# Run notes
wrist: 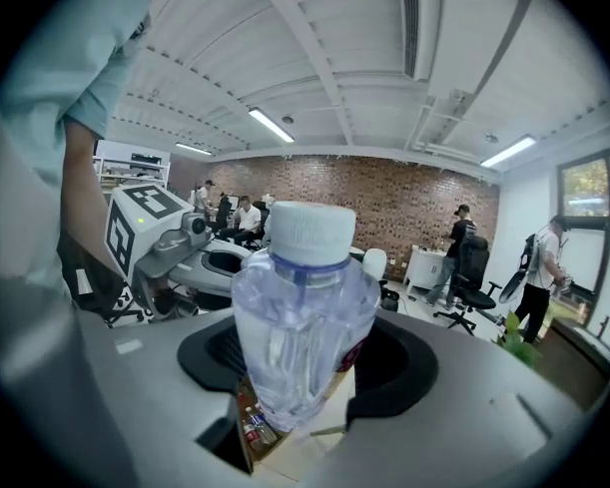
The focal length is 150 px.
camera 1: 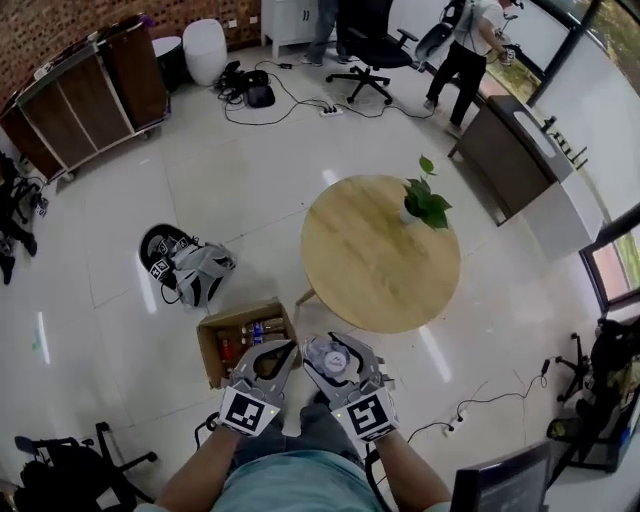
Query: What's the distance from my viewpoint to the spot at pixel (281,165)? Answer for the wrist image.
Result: Approx. 365 centimetres.
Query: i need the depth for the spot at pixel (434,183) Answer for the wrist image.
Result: Approx. 229 centimetres.
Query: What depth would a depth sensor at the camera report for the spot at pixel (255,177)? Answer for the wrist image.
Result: Approx. 403 centimetres.
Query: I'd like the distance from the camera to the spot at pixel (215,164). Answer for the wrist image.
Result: Approx. 478 centimetres.
